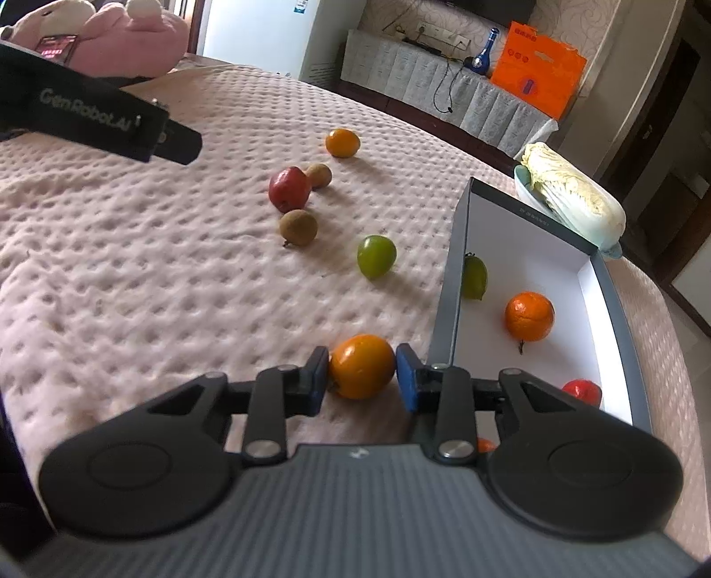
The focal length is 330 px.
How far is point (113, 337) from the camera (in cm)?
14.0
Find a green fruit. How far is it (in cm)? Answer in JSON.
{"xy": [474, 278], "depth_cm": 22.9}
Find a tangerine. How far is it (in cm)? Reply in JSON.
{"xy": [529, 316], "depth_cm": 20.5}
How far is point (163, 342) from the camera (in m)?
0.151
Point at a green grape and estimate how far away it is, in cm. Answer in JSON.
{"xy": [377, 256], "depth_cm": 22.0}
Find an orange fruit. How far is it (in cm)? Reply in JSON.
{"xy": [361, 372], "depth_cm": 13.4}
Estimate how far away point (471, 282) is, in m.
0.229
